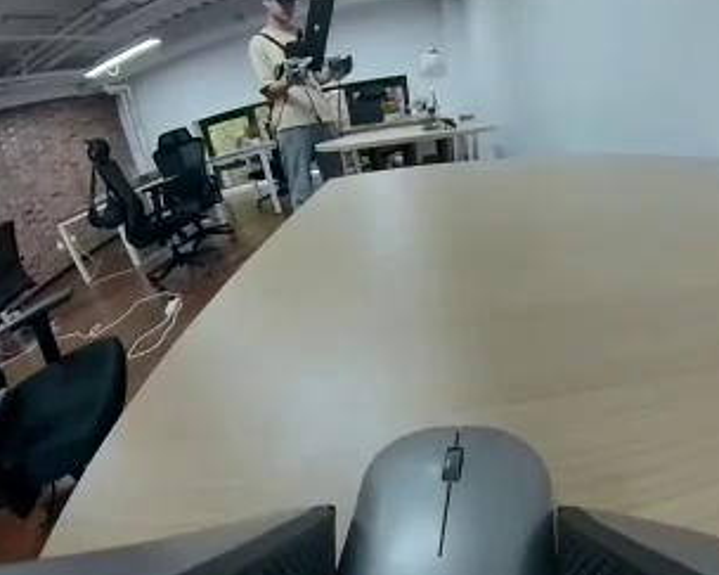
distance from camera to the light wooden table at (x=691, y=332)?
approx. 15 centimeters
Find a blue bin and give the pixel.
not visible
